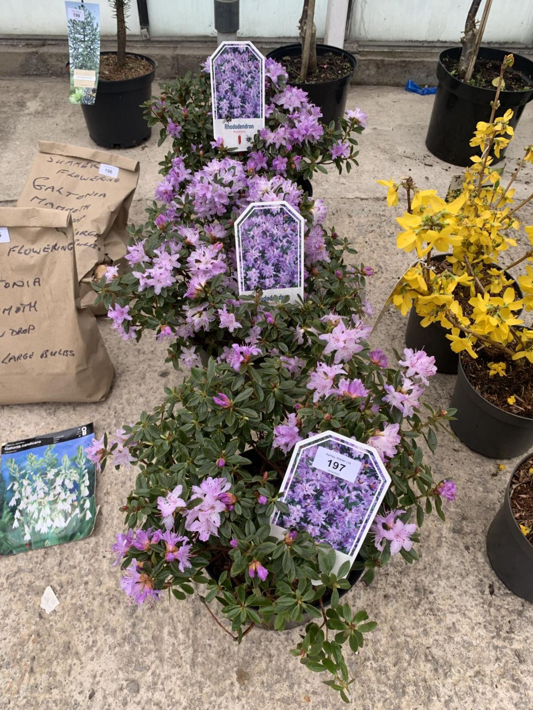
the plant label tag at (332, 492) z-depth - 665 millimetres
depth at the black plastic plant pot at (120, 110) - 1532 millimetres
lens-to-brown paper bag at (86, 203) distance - 1155 millimetres
